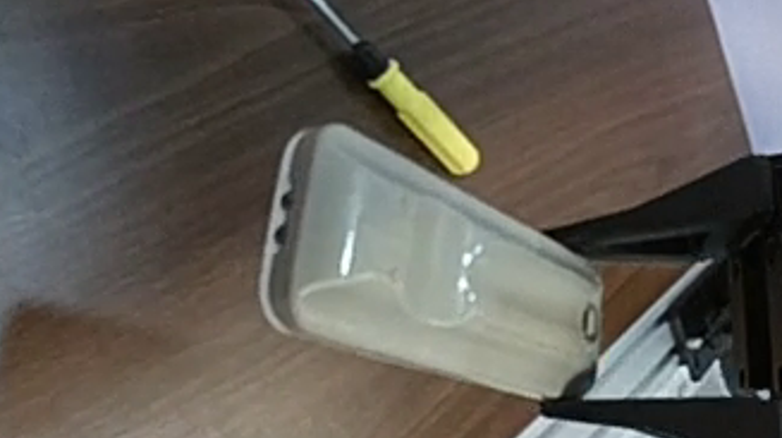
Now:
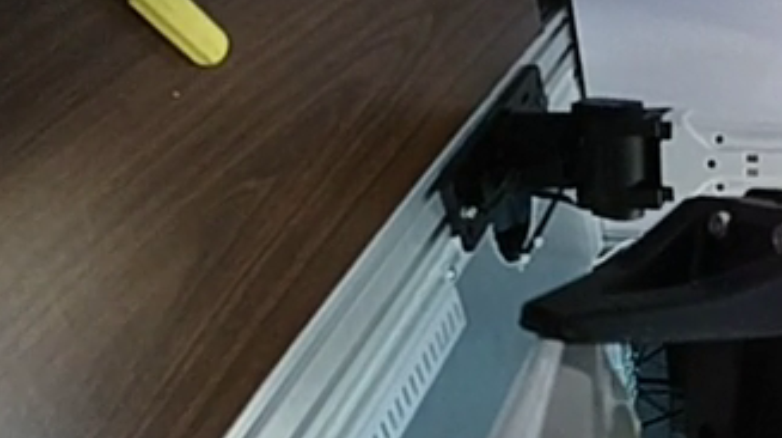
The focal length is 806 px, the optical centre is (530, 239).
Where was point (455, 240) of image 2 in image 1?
[682, 369]
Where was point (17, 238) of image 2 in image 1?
hidden
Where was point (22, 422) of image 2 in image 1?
[282, 426]
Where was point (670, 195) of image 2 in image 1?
out of view
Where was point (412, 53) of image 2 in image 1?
[640, 196]
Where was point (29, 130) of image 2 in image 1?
hidden
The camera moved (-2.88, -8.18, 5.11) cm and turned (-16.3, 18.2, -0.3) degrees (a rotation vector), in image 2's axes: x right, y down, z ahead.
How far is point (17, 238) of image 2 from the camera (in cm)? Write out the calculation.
In image 1: hidden, so can't triangulate
Depth by eye ≈ 26.3 cm
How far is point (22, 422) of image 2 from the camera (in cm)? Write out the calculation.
In image 1: (282, 426)
Lens distortion: too large to triangulate
Depth by eye ≈ 26.5 cm
